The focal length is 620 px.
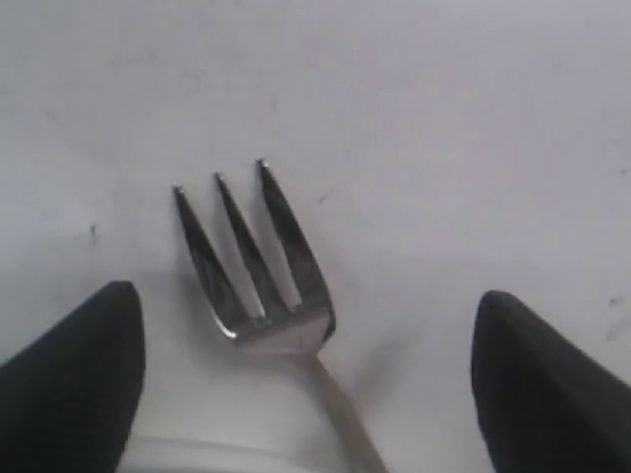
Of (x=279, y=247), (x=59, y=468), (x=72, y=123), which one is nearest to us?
(x=59, y=468)

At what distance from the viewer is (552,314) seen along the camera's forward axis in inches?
6.59

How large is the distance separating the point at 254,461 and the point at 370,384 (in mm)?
39

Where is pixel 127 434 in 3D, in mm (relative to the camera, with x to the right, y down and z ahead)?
(-30, 31, 101)

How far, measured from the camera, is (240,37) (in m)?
0.10

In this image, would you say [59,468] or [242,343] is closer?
[59,468]

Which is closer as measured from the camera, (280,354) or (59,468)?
(59,468)

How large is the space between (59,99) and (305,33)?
0.04 metres

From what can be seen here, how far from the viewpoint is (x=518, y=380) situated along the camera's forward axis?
96 mm

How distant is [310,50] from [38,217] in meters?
0.06

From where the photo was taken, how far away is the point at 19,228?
0.12 m

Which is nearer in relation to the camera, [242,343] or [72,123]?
[72,123]

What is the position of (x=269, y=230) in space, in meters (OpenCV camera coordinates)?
(-0.010, -0.001, 0.131)

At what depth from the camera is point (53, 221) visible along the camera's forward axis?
0.12 meters

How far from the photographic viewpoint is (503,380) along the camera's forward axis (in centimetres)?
10.0

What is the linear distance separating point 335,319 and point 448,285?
0.03 meters

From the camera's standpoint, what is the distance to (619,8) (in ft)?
0.37

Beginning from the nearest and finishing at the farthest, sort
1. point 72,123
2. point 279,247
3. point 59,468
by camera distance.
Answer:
point 59,468 < point 72,123 < point 279,247

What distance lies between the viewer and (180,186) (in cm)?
12.0

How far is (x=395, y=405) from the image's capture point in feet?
0.57

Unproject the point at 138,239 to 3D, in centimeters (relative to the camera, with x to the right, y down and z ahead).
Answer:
(-3.5, 0.0, 12.5)

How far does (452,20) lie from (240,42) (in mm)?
38

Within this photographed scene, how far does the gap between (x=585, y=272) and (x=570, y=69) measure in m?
0.06
